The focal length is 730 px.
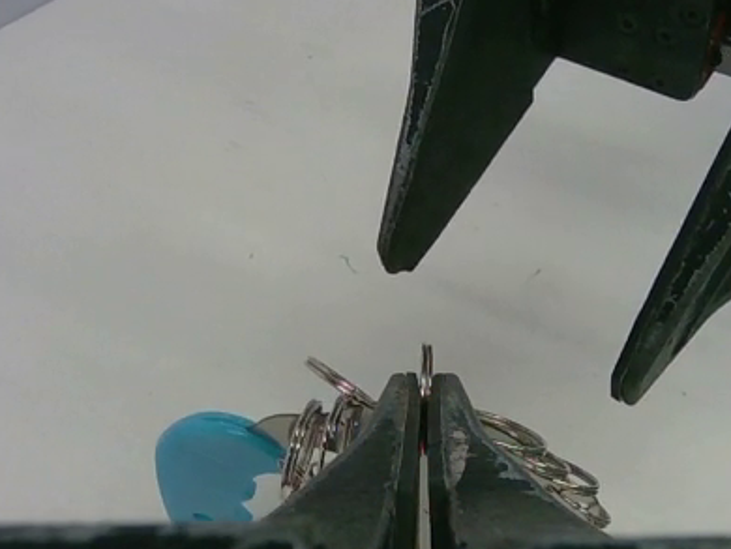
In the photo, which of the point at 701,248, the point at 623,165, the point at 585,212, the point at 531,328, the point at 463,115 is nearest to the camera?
the point at 701,248

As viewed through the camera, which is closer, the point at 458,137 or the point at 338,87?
the point at 458,137

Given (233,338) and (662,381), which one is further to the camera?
(233,338)

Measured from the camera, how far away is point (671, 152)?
1.638ft

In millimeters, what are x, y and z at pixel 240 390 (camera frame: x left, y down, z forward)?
(62, 59, 375)

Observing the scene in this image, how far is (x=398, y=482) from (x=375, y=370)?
0.955 feet

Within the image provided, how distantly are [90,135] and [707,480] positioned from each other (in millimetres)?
446

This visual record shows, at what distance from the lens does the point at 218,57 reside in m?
0.595

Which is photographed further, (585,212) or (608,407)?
(585,212)

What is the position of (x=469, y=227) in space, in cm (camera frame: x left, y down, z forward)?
(-6.5, -2.9, 45.2)

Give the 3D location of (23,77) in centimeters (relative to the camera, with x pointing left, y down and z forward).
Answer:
(25.6, -14.8, 57.8)

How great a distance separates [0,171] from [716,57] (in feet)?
1.520

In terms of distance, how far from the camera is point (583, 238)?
443 mm

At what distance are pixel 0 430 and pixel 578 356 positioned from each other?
28.9 cm

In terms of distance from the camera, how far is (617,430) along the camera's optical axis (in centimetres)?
35.0

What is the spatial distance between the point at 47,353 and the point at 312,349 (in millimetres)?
137

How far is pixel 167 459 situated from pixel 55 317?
0.253m

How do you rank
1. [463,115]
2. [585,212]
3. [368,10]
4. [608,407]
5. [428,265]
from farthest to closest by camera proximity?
[368,10] > [585,212] > [428,265] > [608,407] > [463,115]

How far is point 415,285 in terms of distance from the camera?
1.376 feet

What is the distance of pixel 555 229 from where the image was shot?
1.472ft

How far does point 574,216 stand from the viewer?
0.457 m

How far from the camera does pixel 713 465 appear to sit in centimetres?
33.5

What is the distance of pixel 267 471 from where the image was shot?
0.614 feet
